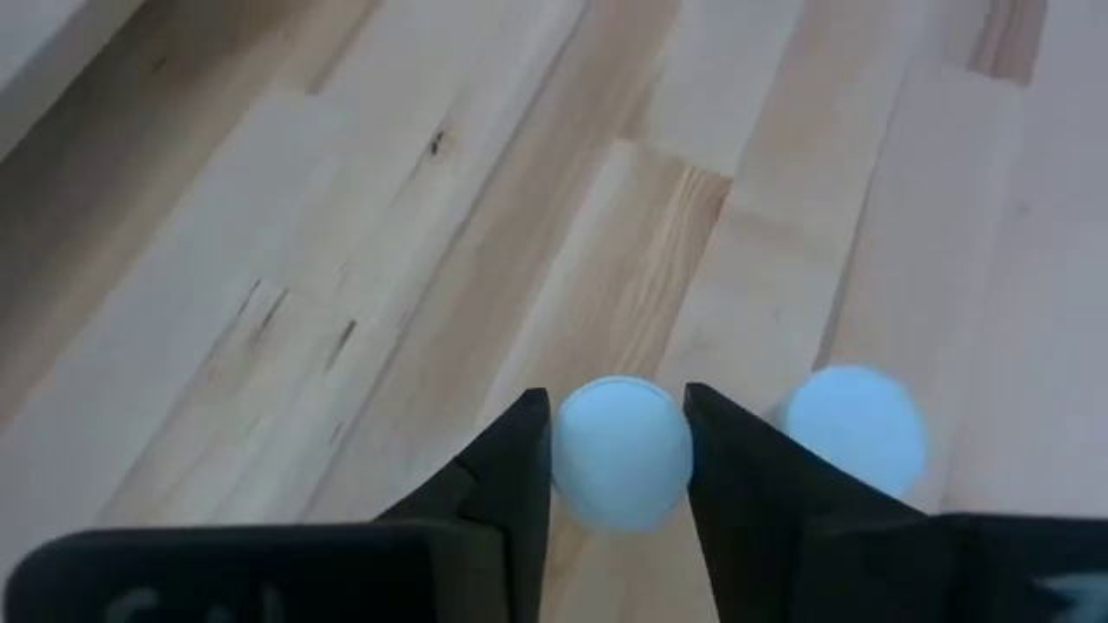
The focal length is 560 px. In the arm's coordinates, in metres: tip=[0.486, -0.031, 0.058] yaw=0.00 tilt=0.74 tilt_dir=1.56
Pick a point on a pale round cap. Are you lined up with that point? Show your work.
Pale round cap: pixel (618, 440)
Going straight down, the gripper lands at: (611, 414)
Offset right in the picture ≈ 0.001 m
Offset up in the picture ≈ -0.007 m
Picture right, in the arm's axes = (cos(yaw), sin(yaw)) = (cos(0.00), sin(0.00)) = (1.000, 0.000)
Picture up, in the arm's axes = (-sin(yaw), cos(yaw)) = (0.000, 1.000)
Move = offset right × picture right + offset up × picture up = 0.001 × (1.000, 0.000) + (-0.007) × (0.000, 1.000) = (0.001, -0.007) m
Goal = tip + move = (0.486, -0.031) + (0.001, -0.007) = (0.487, -0.038) m
Length of the move = √(0.001² + (-0.007)²) = 0.007 m
Lined up (within 0.02 m)? 0.007 < 0.02, so yes
